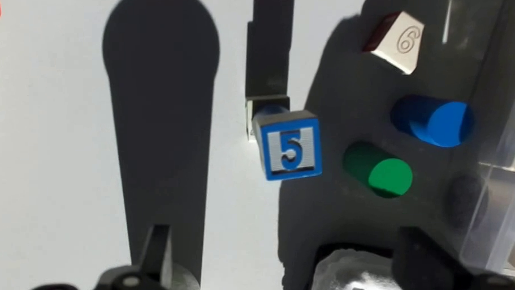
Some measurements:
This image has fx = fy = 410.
<question>From the camera, which is not to the right of the other, the green cylinder located at (372, 165) or the blue-faced cube located at (287, 131)?</question>
<answer>the blue-faced cube</answer>
<question>Which is horizontally closer to the image's right edge, the blue-faced cube located at (287, 131) or the green cylinder located at (372, 165)?</question>
<answer>the green cylinder</answer>
